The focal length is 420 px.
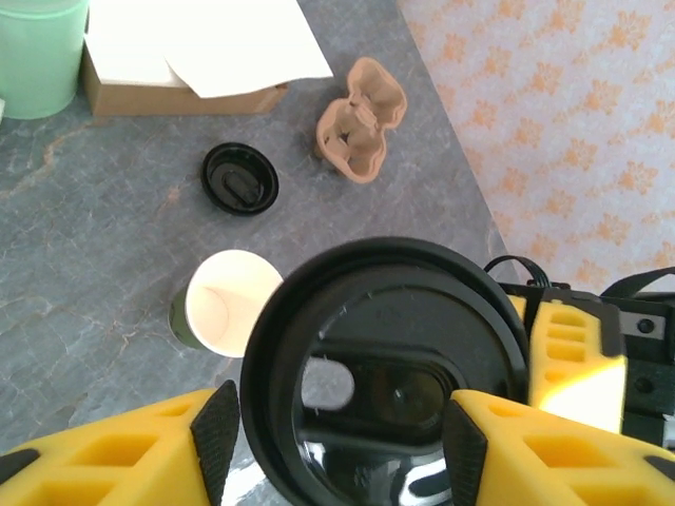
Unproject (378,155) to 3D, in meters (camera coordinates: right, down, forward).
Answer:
(0.064, -0.137, 0.578)

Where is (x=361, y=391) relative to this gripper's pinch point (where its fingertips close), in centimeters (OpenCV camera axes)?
(0.7, 0.4, 2.4)

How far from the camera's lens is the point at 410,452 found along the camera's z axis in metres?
0.115

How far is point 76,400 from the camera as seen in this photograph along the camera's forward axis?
34.8 centimetres

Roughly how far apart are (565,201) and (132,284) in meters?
0.721

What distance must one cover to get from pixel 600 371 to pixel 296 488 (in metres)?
0.091

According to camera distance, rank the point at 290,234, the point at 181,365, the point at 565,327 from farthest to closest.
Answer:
1. the point at 290,234
2. the point at 181,365
3. the point at 565,327

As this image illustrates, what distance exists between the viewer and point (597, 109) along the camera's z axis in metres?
0.668

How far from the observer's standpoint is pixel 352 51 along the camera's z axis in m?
0.671

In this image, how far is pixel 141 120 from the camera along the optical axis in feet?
1.441

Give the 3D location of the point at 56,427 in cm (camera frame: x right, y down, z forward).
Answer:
(-22.6, 14.2, 33.6)

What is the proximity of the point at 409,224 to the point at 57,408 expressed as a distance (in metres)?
0.497

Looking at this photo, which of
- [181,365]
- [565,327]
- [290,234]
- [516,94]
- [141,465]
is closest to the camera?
[141,465]

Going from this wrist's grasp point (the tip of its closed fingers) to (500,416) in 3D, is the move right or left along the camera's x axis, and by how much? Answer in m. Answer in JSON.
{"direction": "right", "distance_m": 0.030}

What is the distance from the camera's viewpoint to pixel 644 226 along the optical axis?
0.676m

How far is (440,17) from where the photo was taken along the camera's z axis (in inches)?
31.38

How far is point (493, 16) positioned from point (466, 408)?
83.5 centimetres

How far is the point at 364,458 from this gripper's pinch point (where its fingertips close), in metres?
0.031

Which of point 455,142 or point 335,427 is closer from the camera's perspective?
point 335,427

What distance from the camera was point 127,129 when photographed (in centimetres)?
42.8

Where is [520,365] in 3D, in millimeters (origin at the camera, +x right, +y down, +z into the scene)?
(55, 32, 120)

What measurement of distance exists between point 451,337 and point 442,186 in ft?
2.096

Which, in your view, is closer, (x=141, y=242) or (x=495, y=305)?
(x=495, y=305)

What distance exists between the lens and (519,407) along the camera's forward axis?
0.259ft

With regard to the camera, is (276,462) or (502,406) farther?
(276,462)

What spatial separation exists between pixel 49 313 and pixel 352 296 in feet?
1.130

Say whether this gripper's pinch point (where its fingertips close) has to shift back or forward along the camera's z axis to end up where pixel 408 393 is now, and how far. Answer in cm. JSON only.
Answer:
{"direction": "forward", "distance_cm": 2.6}
